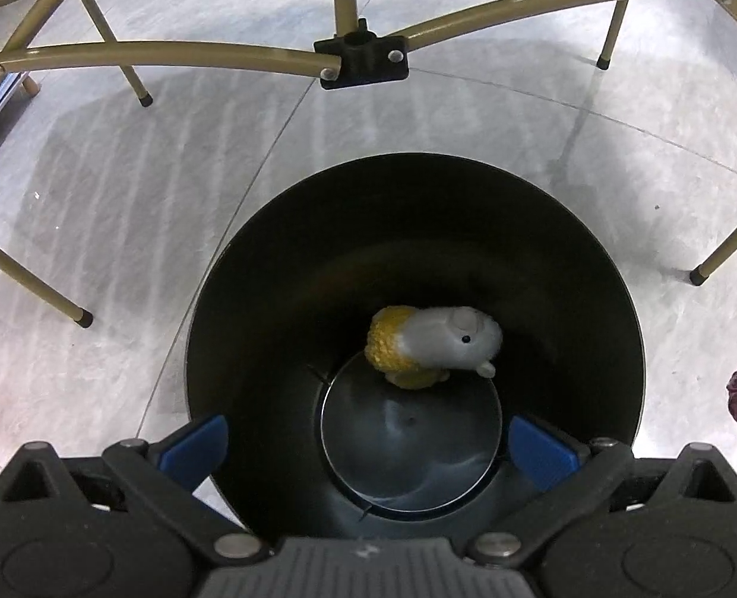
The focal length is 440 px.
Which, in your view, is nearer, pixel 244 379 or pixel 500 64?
pixel 244 379

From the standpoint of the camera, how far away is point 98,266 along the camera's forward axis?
0.559 m

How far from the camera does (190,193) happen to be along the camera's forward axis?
1.935 ft

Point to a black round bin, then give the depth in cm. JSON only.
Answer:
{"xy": [252, 291], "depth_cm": 24.7}

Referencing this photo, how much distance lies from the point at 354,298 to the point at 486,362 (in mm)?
120

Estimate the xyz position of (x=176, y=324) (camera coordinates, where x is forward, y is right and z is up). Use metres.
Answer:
(0.512, -0.237, -0.030)

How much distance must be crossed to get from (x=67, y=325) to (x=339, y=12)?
1.809 ft

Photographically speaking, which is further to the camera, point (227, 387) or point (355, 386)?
point (355, 386)

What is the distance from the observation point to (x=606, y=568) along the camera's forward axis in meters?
0.049

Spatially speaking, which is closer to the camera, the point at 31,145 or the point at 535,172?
the point at 535,172

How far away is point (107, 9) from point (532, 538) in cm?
149.4

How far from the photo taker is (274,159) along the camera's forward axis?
1.959 ft

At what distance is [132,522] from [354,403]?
39.9 cm

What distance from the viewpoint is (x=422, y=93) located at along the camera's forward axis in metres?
0.626

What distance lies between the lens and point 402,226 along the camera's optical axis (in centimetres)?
28.8

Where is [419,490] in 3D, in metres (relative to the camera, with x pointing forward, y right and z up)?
(0.406, 0.050, -0.188)

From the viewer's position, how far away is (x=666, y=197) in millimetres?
525

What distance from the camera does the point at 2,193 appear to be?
66.4 cm
